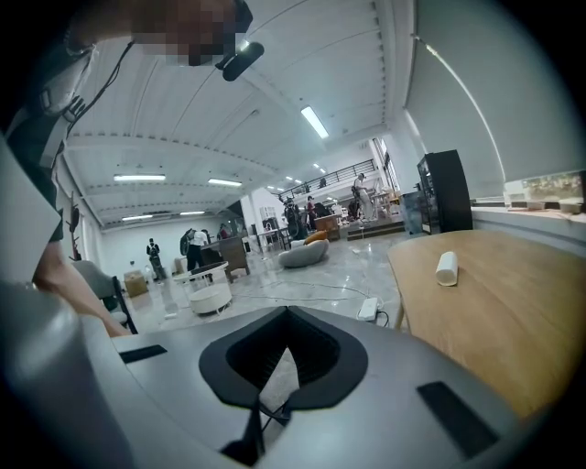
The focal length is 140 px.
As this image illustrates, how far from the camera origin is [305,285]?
1.41 metres

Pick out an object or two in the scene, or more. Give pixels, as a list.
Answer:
- wooden table [514,329]

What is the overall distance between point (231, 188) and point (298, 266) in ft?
13.65

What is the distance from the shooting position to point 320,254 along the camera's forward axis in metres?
2.08

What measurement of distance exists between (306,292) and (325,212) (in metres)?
3.55

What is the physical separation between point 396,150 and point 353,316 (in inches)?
164.33

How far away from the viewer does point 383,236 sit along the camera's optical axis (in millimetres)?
2680

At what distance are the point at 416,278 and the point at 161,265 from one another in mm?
6553

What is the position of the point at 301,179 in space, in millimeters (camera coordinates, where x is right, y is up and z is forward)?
(508, 2536, 5720)

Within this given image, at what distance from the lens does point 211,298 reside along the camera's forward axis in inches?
44.67

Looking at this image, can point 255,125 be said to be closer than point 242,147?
Yes

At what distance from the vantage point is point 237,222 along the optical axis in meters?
5.86

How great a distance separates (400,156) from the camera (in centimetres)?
266.8

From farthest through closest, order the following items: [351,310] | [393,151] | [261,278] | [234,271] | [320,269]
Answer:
[393,151] > [234,271] > [261,278] > [320,269] > [351,310]

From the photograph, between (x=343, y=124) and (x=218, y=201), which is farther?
(x=218, y=201)

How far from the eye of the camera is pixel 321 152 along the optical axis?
137.98 inches

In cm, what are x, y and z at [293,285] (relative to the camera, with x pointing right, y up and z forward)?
(3.9, -53.4, 149.7)

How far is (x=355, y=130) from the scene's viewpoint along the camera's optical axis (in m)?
2.85
